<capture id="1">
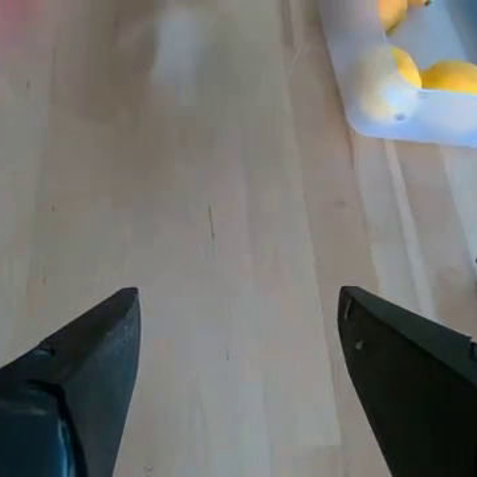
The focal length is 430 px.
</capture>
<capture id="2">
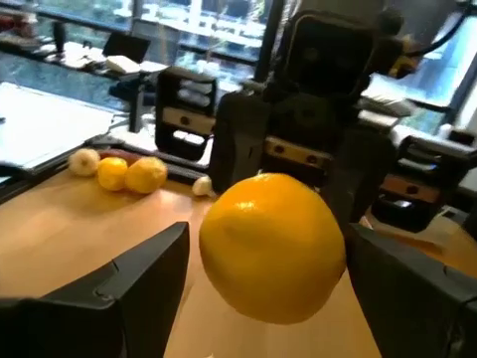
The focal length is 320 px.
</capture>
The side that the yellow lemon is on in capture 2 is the left.
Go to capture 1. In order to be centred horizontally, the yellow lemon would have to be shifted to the left.
